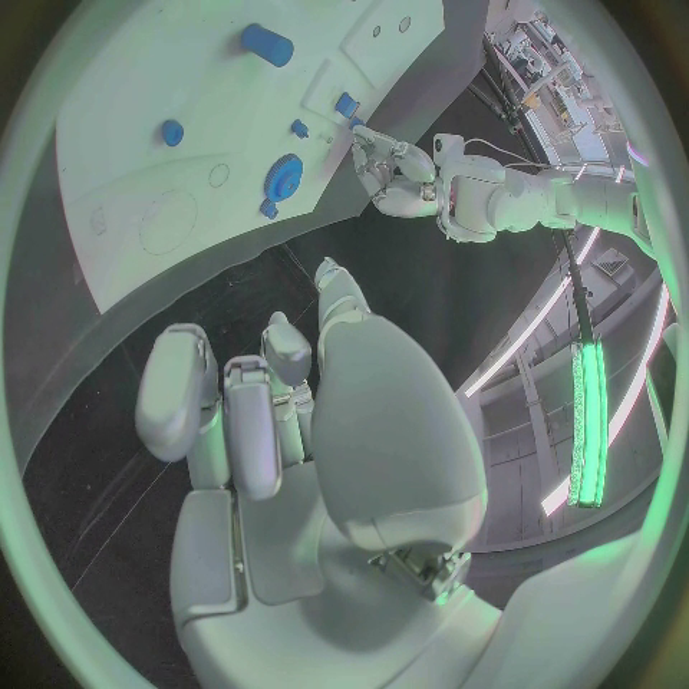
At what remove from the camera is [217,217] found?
0.619 ft

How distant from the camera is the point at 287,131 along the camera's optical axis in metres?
0.17

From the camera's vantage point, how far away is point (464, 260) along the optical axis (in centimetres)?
89.0

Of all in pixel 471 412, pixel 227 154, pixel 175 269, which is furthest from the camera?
pixel 471 412

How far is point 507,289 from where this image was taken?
2.932 ft

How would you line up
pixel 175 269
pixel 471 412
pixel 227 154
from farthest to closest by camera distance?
1. pixel 471 412
2. pixel 175 269
3. pixel 227 154

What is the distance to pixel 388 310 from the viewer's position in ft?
3.43

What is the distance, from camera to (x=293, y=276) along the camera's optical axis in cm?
89.7

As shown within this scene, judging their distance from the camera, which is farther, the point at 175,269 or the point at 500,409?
the point at 500,409

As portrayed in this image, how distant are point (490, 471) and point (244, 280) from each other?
11.734 feet

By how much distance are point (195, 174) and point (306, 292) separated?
80.7 cm

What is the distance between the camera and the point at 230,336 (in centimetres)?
73.7

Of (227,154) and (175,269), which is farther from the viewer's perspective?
(175,269)

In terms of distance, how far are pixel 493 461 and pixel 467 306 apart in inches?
101.82

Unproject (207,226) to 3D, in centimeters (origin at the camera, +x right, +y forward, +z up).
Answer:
(-15.6, 18.5, 11.4)

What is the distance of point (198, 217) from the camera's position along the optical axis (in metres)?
0.16

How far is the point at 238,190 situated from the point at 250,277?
66.6 centimetres

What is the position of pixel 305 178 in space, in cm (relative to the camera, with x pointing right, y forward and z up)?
(-5.5, 27.6, 22.2)

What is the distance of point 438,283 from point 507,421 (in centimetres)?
255.5

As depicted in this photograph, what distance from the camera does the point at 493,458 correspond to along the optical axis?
86.66 inches

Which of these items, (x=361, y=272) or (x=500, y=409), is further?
(x=500, y=409)

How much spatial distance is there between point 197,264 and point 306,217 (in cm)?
26.1

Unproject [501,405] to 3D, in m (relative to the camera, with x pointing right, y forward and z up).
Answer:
(2.504, 2.282, -0.747)
